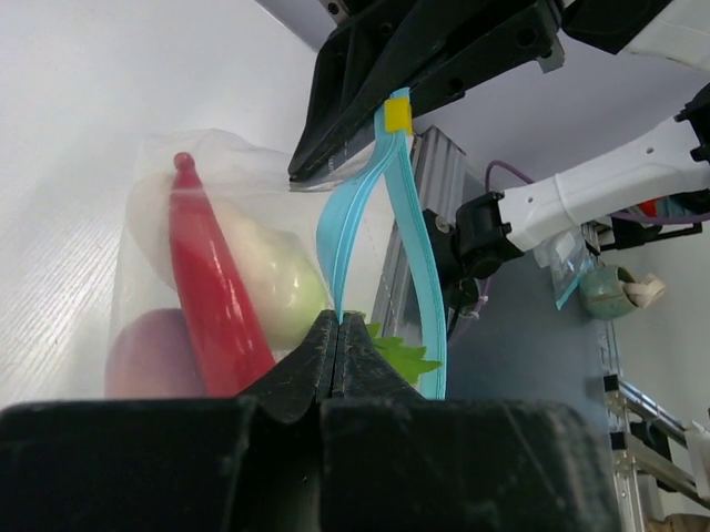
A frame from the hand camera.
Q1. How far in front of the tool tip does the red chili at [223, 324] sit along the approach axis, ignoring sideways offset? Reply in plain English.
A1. To be level with the red chili at [223, 324], the gripper must still advance 24 millimeters.

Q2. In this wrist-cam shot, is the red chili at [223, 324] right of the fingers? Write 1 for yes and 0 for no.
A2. 0

